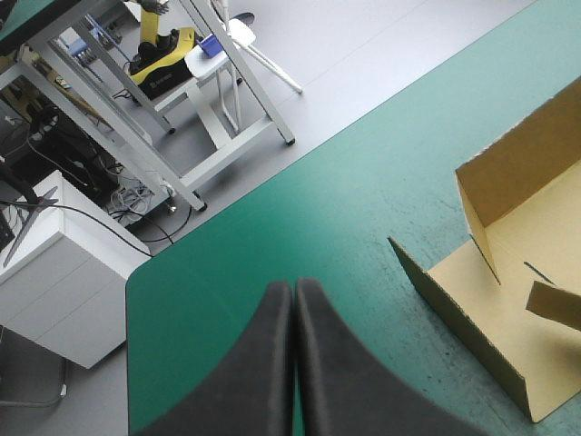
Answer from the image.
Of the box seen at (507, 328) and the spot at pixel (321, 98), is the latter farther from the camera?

yes

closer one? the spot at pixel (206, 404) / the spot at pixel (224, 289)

spot at pixel (206, 404)

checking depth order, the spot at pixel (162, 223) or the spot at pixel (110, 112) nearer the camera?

spot at pixel (110, 112)

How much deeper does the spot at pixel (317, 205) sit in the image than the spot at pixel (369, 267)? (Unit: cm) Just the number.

11.0

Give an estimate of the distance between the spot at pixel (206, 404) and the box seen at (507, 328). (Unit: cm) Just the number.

43.3

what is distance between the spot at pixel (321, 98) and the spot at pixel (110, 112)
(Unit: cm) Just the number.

96.5

